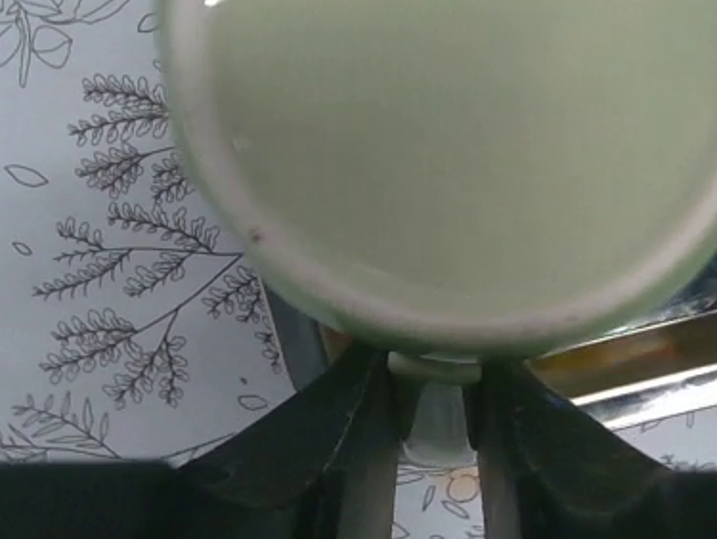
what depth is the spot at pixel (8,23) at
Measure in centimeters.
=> Around 18.1 centimeters.
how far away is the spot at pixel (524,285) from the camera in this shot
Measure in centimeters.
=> 9.4 centimeters.
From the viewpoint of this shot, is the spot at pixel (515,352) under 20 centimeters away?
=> yes
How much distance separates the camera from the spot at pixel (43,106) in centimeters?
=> 18.4 centimeters, roughly.
